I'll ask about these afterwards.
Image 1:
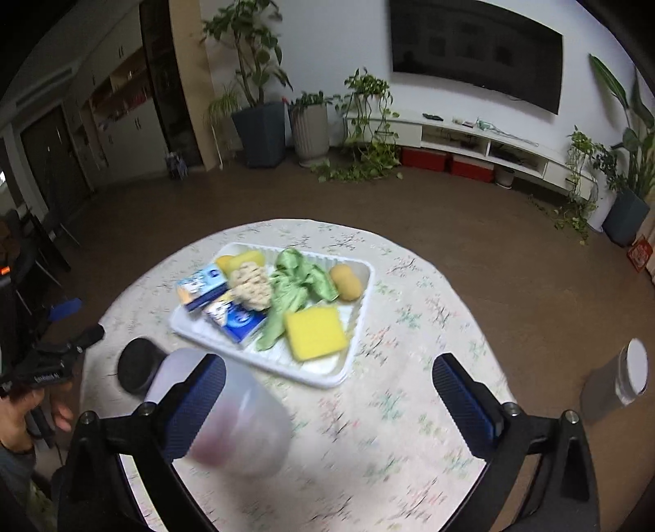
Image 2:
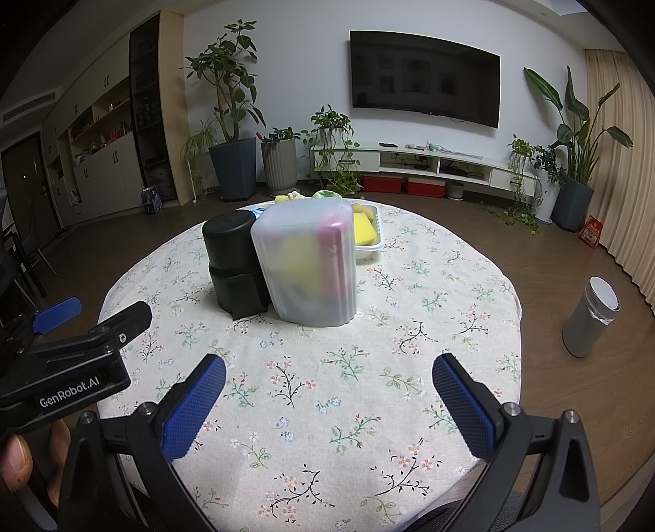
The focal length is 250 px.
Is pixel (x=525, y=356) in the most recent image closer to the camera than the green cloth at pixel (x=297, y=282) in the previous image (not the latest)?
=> No.
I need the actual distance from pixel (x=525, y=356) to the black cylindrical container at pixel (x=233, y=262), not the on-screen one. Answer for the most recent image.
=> About 103.7 cm.
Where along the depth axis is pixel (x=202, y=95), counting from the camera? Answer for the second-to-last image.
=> About 163.5 cm.
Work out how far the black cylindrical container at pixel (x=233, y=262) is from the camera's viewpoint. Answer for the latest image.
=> About 27.5 cm.
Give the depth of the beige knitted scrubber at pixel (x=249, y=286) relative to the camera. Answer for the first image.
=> About 30.3 cm.
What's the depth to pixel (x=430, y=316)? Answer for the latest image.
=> About 29.8 cm.
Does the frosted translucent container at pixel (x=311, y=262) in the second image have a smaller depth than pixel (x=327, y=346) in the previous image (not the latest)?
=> Yes.
